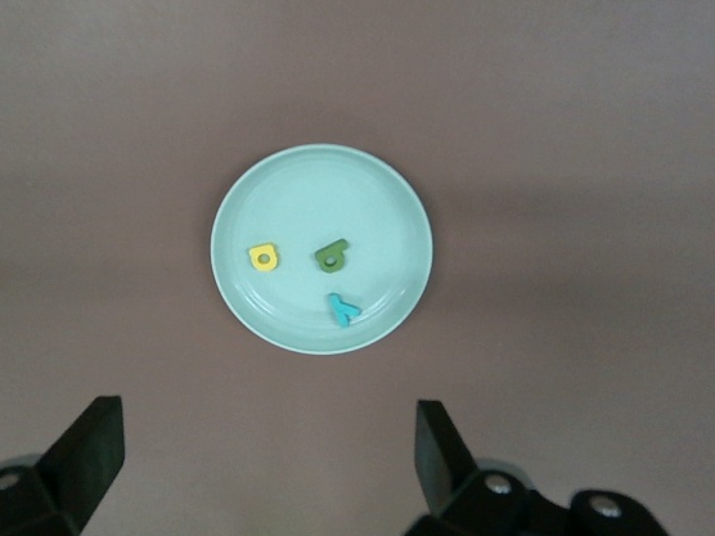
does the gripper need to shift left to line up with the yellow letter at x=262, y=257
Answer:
Yep.
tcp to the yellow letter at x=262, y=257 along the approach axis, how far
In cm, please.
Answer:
30.8 centimeters.
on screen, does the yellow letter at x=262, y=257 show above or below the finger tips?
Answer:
Above.
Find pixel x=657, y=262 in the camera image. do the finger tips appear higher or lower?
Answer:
Lower.
